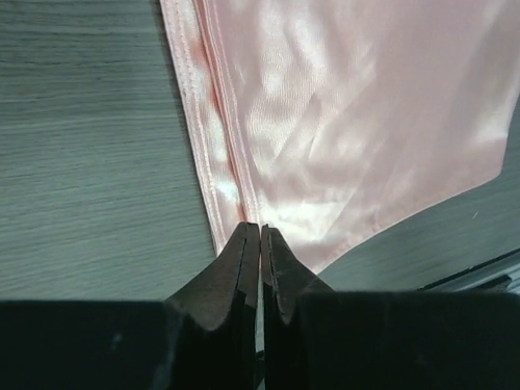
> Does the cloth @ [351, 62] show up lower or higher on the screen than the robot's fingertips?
higher
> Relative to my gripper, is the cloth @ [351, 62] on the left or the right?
right
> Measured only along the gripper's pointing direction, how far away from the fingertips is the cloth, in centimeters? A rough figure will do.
11
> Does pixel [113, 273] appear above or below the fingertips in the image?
below
